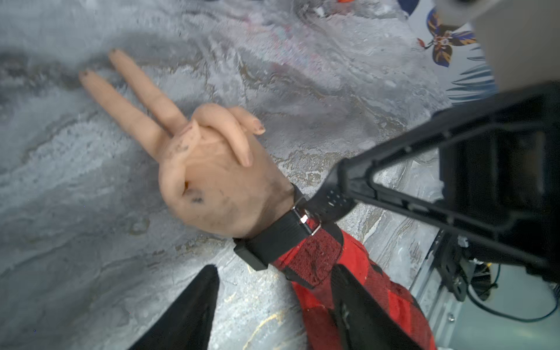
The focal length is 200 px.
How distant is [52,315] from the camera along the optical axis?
0.405 ft

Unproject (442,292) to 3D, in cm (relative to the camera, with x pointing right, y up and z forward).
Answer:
(25.0, -17.9, 29.4)

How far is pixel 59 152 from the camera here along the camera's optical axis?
14.1 centimetres

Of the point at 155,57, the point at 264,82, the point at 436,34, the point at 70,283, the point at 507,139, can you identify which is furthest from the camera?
the point at 436,34

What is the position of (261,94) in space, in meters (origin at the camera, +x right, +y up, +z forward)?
(-0.017, 0.078, 0.229)

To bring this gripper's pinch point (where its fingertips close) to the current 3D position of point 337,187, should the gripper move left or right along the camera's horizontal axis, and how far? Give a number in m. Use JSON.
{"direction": "right", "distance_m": 0.032}

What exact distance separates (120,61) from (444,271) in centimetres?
45.7

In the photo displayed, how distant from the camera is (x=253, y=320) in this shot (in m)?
0.173

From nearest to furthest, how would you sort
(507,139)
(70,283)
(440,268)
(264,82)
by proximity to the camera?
1. (507,139)
2. (70,283)
3. (264,82)
4. (440,268)

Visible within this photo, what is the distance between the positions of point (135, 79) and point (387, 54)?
1.398 feet

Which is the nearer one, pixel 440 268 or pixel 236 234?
pixel 236 234

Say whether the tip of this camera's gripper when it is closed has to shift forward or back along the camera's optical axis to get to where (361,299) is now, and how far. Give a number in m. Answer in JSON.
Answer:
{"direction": "back", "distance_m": 0.024}

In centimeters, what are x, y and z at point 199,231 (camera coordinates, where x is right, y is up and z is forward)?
(-6.6, -5.3, 17.0)

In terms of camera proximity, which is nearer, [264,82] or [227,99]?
[227,99]

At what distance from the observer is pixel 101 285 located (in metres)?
0.136

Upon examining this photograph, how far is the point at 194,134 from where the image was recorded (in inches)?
5.02

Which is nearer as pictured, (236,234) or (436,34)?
(236,234)

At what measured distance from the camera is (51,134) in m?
0.141

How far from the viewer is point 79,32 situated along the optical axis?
162mm

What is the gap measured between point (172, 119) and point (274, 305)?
17.7 cm

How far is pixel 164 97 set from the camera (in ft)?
0.493

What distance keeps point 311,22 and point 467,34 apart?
0.417 metres

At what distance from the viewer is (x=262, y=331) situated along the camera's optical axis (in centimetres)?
17.5

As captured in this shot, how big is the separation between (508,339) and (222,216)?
0.480 m

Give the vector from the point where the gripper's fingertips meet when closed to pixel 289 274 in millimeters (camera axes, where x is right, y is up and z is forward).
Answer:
(11, -28, 55)

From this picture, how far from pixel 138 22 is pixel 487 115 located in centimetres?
26.3

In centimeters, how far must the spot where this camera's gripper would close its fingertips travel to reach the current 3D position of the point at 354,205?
5.2
